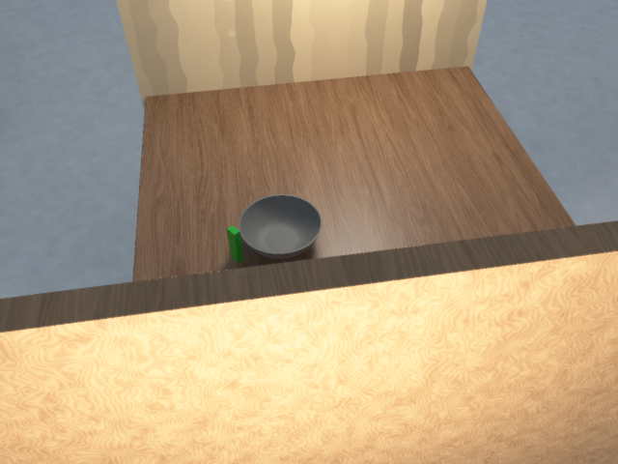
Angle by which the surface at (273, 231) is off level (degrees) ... 2
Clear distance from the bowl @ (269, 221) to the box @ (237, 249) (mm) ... 5
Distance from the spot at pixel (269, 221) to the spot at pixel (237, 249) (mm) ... 105
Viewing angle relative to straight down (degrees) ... 44
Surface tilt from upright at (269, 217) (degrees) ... 47
